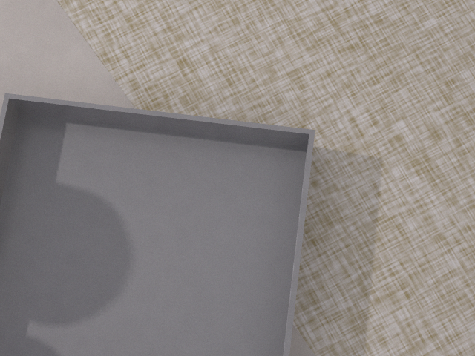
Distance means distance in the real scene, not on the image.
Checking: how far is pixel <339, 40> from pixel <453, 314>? 18.0 centimeters
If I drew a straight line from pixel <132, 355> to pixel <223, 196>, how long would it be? 10.4 centimeters
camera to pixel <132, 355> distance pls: 53.1 centimeters
